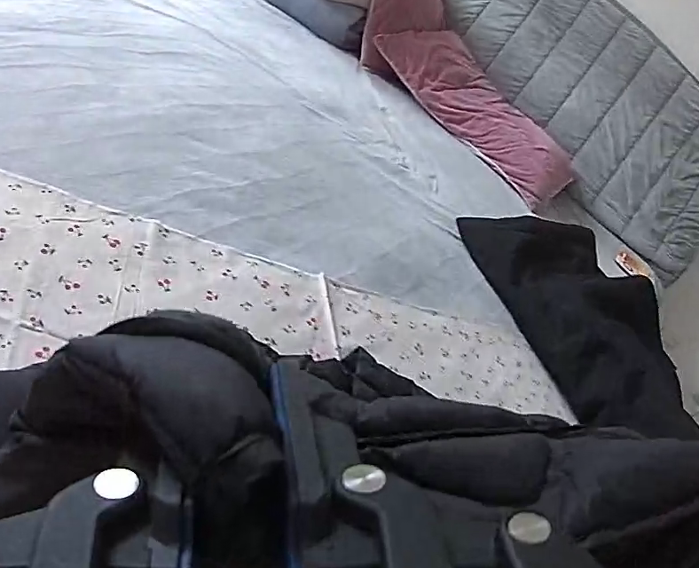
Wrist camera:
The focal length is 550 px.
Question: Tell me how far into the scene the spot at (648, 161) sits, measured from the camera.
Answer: Close to 1.67 m.

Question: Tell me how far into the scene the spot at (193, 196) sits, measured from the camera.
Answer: Close to 0.62 m.

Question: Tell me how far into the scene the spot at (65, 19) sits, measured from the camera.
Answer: Close to 0.76 m.

